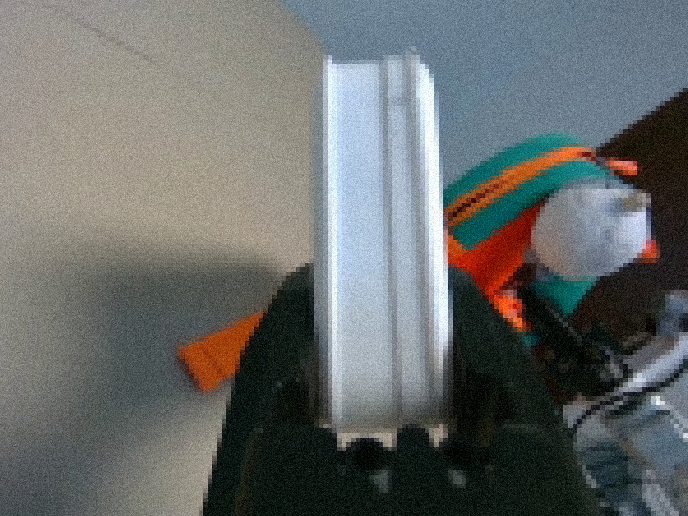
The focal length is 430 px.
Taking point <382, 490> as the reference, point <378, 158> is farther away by 3.7 cm.
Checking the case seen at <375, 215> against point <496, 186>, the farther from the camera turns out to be point <496, 186>.
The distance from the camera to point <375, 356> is 8.5 cm.
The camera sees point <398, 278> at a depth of 8.8 cm.
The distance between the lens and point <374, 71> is 9.7 cm.
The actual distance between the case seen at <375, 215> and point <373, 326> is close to 2.3 cm.
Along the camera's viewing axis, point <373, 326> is 8.6 cm out.
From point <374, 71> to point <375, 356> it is 6.4 cm.
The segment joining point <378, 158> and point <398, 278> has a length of 2.7 cm.
